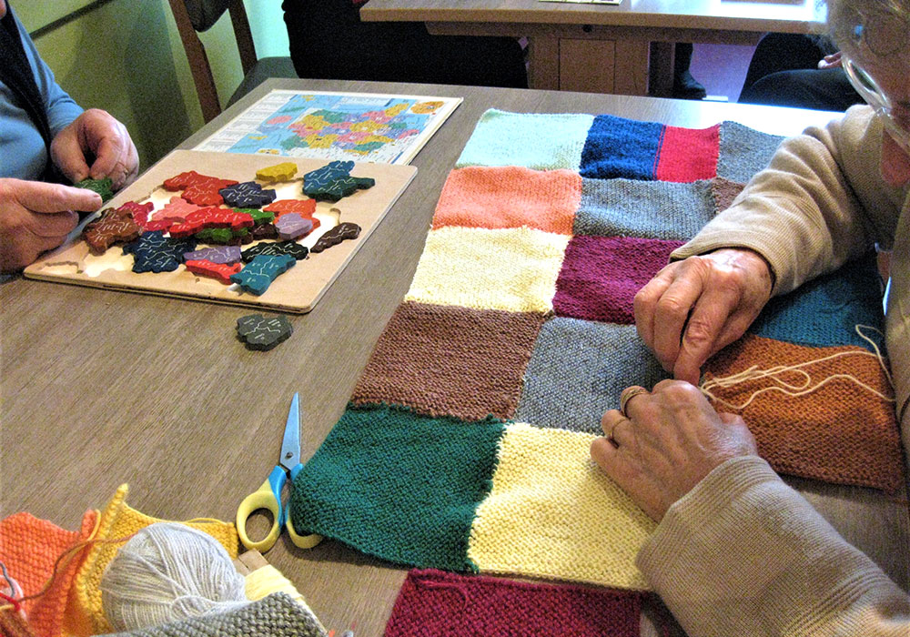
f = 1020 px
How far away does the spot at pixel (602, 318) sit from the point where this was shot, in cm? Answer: 90.7 centimeters
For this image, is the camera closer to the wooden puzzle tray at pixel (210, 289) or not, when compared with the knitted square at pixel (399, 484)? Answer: no
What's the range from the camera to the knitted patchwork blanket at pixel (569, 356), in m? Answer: 0.868 meters
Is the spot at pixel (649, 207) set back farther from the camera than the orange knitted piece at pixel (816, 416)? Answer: yes
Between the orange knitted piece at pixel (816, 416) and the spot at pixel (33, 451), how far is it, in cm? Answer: 61.9 centimeters
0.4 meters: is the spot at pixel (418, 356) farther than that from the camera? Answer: yes
